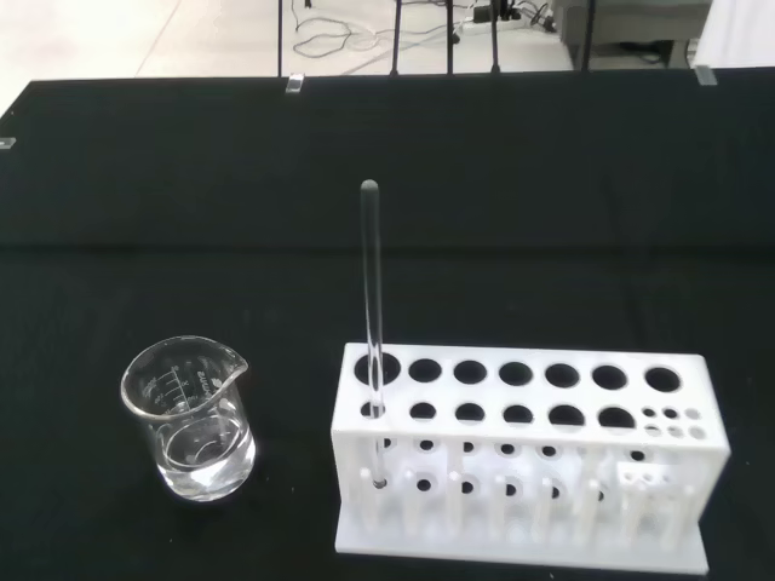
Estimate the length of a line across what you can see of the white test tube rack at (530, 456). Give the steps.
True size ~ 22.5 cm
Opposite edges: (334, 451), (723, 465)
Size in pixels = sqrt((723 - 334)**2 + (465 - 451)**2) = 389 px
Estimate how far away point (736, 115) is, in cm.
83.0
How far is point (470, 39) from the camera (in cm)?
251.9
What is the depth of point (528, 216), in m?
0.72
